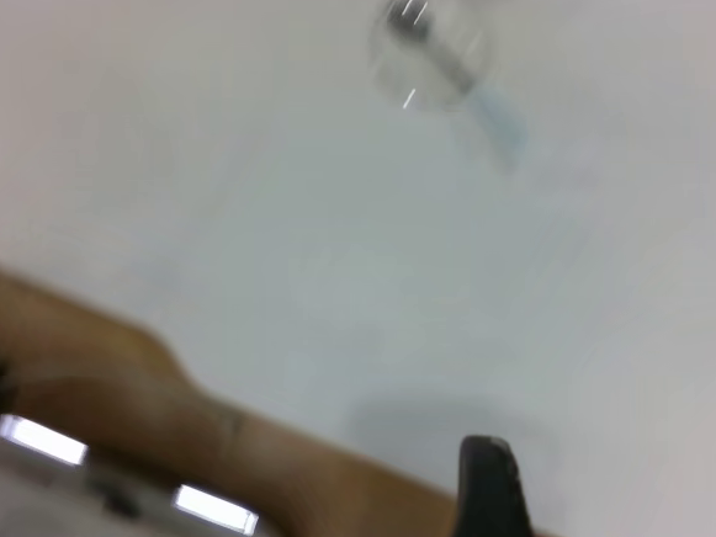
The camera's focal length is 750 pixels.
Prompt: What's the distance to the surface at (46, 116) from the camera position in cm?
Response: 51.3

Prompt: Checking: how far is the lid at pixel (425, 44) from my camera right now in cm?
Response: 52.4

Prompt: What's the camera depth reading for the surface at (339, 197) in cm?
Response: 51.5

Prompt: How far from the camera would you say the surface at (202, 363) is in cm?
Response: 50.1

